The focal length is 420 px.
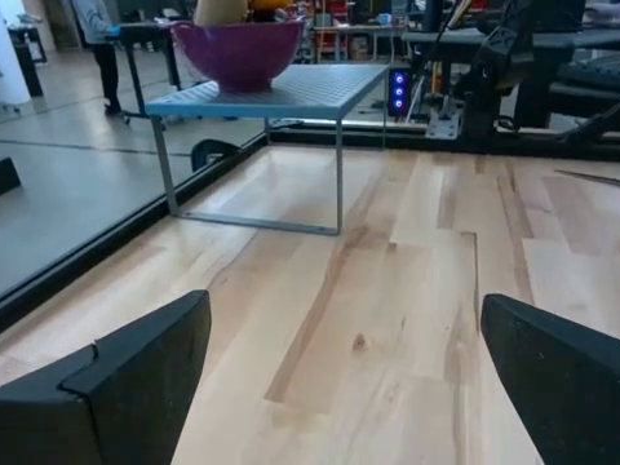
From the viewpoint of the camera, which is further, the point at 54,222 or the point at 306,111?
the point at 54,222

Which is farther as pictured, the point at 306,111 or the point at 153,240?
the point at 153,240

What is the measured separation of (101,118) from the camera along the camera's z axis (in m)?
3.406

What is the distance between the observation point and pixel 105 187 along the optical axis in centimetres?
232.9

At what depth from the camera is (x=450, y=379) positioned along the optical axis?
36.8 centimetres

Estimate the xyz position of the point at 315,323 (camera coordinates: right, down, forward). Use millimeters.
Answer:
(6, 95, 435)

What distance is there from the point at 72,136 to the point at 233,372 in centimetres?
328.9

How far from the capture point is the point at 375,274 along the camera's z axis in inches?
19.63

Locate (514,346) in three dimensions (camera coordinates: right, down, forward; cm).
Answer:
(4.5, 2.5, 9.2)

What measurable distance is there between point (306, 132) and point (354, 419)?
0.690 metres

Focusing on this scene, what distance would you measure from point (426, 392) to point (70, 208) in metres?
2.255

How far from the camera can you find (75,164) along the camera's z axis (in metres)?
2.647

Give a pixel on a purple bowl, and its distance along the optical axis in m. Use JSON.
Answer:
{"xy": [239, 48], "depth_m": 0.527}

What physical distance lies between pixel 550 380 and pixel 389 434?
280mm

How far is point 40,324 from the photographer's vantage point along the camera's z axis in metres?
0.440

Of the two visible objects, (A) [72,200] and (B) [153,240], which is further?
(A) [72,200]

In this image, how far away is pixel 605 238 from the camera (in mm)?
558

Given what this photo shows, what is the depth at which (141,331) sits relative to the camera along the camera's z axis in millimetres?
80
